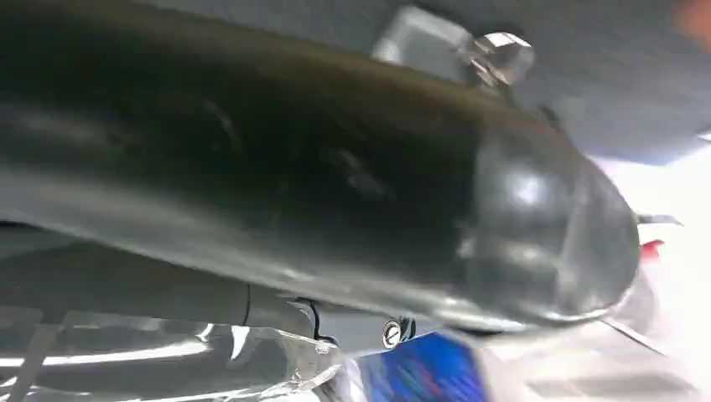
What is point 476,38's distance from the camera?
1.368m

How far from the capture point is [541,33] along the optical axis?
4.616 feet

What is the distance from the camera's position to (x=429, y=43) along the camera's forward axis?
4.192 ft

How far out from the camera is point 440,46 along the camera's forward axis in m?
1.299

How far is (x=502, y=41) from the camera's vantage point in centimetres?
140.3
